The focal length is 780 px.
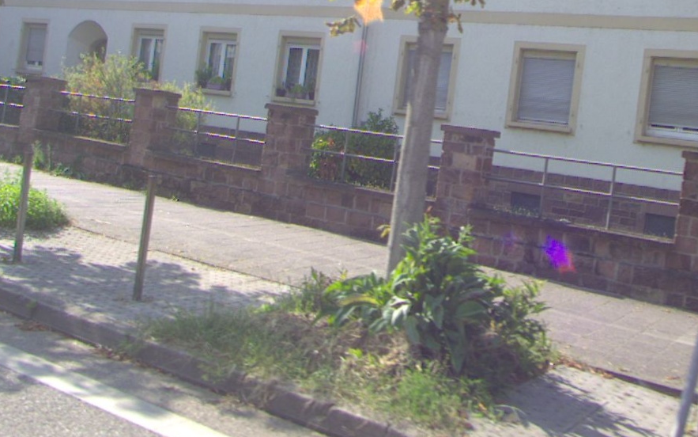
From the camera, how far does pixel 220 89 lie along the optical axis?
20.3 meters

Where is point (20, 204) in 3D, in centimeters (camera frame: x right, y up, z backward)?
(-281, 13, -710)

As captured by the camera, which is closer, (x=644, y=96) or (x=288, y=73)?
(x=644, y=96)

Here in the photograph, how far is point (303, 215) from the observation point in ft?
35.7

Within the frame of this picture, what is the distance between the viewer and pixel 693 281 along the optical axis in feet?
25.6

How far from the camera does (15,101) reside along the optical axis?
18.3m

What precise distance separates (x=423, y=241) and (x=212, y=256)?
3.68 metres

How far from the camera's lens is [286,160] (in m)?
11.1

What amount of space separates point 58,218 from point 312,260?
2.99m

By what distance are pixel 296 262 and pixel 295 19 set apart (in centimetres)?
1178

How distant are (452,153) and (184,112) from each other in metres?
6.89

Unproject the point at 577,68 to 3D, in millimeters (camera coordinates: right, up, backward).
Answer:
(4443, 2794, -14645)

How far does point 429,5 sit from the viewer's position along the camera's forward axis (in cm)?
515

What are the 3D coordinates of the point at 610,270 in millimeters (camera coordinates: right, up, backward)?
(2856, -544, -8326)

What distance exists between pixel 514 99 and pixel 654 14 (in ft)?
10.4

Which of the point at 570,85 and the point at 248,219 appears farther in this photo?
the point at 570,85

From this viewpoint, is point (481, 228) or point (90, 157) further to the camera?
point (90, 157)

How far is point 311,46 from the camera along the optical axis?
18.8 m

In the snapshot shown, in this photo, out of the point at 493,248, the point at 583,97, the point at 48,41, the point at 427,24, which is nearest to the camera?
the point at 427,24

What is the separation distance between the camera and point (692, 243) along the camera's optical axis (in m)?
7.86

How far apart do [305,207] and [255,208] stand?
2.96ft

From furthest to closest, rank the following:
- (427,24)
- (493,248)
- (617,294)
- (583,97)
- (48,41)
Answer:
(48,41)
(583,97)
(493,248)
(617,294)
(427,24)

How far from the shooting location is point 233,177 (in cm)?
1172
